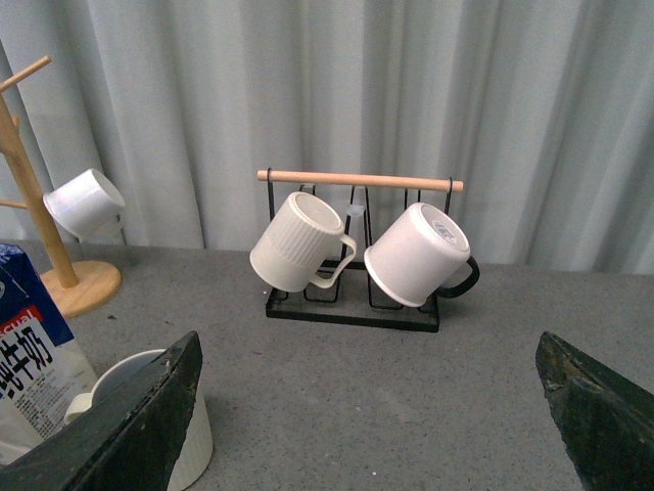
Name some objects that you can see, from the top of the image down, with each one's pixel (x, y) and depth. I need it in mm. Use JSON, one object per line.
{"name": "gray curtain", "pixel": [544, 110], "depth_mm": 535}
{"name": "white mug", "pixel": [89, 201], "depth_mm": 507}
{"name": "white mug", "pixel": [424, 247], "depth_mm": 426}
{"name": "white mug", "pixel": [287, 256], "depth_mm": 463}
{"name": "wooden mug tree", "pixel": [77, 288], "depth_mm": 577}
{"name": "black mug rack", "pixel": [355, 299], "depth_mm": 568}
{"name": "milk carton", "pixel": [43, 367], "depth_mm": 329}
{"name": "white mug", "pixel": [196, 451], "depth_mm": 337}

